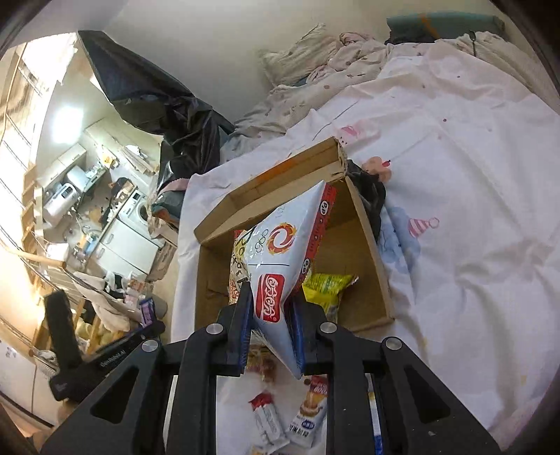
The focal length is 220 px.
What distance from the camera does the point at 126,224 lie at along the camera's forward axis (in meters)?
2.399

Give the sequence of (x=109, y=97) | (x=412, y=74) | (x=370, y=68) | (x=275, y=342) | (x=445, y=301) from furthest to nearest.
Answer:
(x=109, y=97) → (x=370, y=68) → (x=412, y=74) → (x=445, y=301) → (x=275, y=342)

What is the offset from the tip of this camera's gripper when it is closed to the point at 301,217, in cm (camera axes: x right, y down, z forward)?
(1.3, -4.4, -2.6)

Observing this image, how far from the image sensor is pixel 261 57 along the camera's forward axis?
113.5 centimetres

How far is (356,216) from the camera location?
331 mm

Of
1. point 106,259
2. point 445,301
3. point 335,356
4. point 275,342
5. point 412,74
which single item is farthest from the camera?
point 106,259

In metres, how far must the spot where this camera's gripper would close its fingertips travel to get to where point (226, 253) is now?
0.295

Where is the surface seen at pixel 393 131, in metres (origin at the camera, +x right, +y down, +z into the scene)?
(0.282, -0.233, 0.400)

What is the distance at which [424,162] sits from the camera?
0.299m

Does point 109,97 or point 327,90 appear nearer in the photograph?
point 327,90

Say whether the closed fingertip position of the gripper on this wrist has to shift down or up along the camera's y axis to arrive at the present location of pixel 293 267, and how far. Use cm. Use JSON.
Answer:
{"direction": "up", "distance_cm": 2.1}

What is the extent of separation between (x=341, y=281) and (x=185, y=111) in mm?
1062

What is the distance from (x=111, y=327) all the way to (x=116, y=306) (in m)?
0.170

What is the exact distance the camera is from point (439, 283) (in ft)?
0.675

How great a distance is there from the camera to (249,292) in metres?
0.106

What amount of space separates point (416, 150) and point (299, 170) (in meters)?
0.252

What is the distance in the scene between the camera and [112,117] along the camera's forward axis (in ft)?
8.049

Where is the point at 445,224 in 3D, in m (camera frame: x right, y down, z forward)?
(0.244, -0.012, 0.231)

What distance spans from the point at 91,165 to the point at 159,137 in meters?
1.411

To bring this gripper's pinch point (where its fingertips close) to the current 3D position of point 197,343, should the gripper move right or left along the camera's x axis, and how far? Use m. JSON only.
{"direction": "left", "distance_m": 0.028}

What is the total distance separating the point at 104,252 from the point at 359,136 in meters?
2.736

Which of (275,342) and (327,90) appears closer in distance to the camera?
(275,342)

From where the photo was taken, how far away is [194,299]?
527 mm

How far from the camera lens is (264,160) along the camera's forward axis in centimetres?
79.8

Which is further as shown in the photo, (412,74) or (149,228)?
(149,228)

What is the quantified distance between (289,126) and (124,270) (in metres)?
2.451

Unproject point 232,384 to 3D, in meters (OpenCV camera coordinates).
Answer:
(-0.068, 0.266, 0.308)
